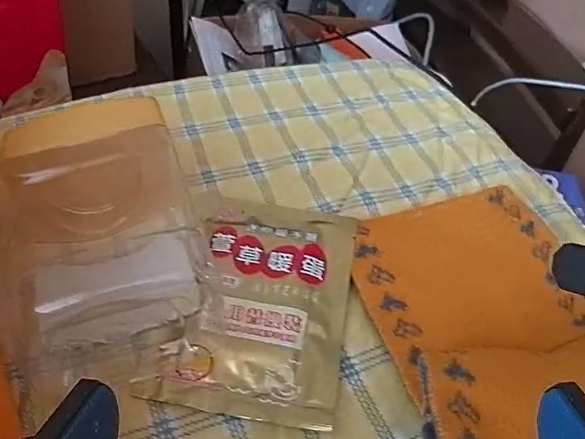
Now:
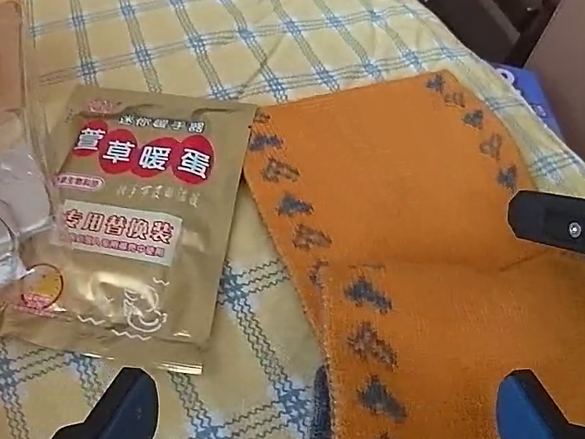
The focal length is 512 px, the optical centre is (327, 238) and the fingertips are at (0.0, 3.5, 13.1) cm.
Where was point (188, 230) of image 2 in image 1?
[312, 322]
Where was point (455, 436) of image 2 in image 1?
out of view
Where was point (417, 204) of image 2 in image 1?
[487, 301]
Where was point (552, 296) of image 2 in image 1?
out of view
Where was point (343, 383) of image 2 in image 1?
[447, 432]
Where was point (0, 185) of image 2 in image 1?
[156, 280]
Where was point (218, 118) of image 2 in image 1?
[328, 229]
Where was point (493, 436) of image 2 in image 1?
out of view
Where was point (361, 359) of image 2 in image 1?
[457, 417]
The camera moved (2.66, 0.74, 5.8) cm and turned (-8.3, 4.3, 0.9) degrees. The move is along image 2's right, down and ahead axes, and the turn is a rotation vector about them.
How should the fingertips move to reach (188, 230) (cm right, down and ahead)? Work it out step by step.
Same point in image 1: (312, 322)
Lens distortion: small
Corrected for the turn = (312, 322) rotated by (8.3, -4.3, -0.9) degrees = (275, 248)
Parallax in x = 275 − 188 = 87 px
Pixels from centre = 275 − 327 = -52 px
Depth = (focal length × move right − pixels from centre × move ahead) / parallax = (512 × 2.66 − (-52) × 5.8) / 87 = (1361.92 − (-301.6)) / 87 = 1663.52 / 87 = 19.1 cm
Right of the camera = (x − centre x) × depth / focal length = (188 − 327) × 19.1 / 512 = -5.2 cm
Down from the camera = (y − centre y) × depth / focal length = (230 − 238) × 19.1 / 512 = -0.3 cm
From the fingertips = (right, down, depth) − fingertips = (-5.2, -0.3, 19.1) − (0.0, 3.5, 13.1) = (-5.2, -3.8, 6.0) cm
Between the fingers? no
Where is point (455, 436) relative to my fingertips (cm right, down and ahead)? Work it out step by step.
Same point in image 1: out of view, so can't triangulate
Depth by eye ≈ 12.3 cm
Right of the camera ≈ 3.3 cm
Down from the camera ≈ 5.1 cm
From the fingertips = (right, down, depth) − fingertips = (3.3, 5.1, 12.3) − (0.0, 3.5, 13.1) = (3.3, 1.6, -0.8) cm
Between the fingers? maybe
